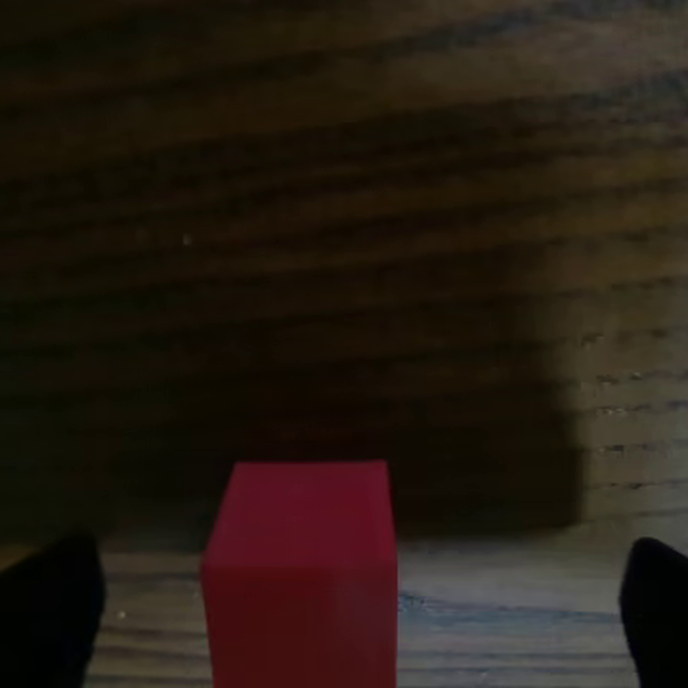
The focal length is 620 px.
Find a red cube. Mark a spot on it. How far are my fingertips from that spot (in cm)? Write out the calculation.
Where the fingertips would meet: at (356, 573), depth ≈ 9.7 cm
Red cube: at (301, 553), depth ≈ 8.2 cm
Forward = object depth − fingertip depth = 8.2 − 9.7 = -1.5 cm
Right of the fingertips ≈ -0.7 cm
Down from the fingertips ≈ -0.8 cm
Distance = √(forward² + right² + down²) = √((-1.5)² + (-0.7)² + (-0.8)²) = 1.8 cm
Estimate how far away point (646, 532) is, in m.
0.113
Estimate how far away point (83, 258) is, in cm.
9.4
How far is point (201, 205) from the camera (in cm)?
9.2
